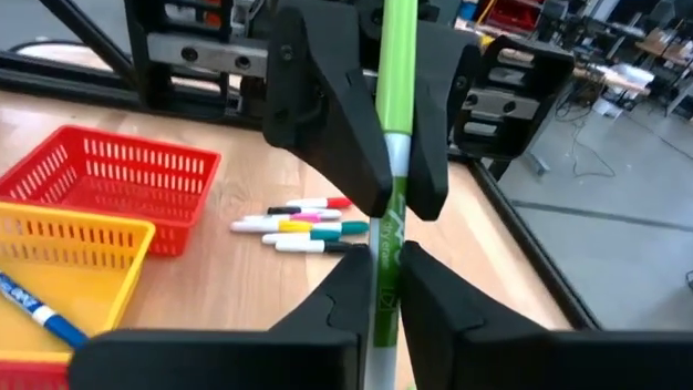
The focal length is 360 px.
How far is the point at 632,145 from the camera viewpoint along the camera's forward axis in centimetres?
396.7

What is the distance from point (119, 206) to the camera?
0.355 m

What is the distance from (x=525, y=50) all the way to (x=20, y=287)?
1.154 ft

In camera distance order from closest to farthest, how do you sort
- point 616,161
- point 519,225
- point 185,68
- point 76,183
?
point 185,68
point 76,183
point 519,225
point 616,161

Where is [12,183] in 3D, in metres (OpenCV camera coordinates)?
(-0.270, -0.009, 0.287)

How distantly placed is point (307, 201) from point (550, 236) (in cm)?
211.2

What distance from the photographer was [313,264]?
0.371m

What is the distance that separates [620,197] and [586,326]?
308.6 cm

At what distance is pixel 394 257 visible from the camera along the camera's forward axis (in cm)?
9.4

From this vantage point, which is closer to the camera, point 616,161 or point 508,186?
point 508,186

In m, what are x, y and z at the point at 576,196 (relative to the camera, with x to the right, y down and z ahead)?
(1.684, 0.012, 2.613)

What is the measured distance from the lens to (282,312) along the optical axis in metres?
0.318

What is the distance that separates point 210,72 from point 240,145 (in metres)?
0.358

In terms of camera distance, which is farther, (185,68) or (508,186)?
(508,186)

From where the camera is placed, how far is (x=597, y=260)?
2048mm

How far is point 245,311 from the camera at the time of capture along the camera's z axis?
0.309 metres

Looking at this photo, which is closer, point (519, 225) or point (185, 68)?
point (185, 68)

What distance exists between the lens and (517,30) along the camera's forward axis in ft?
14.243

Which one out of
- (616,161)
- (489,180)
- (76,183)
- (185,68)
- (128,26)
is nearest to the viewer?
(128,26)

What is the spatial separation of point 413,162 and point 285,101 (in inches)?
2.40

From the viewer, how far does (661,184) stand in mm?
3272

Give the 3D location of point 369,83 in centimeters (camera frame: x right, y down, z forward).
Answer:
(0.9, -4.5, 14.5)

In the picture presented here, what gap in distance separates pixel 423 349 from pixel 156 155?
0.368 meters
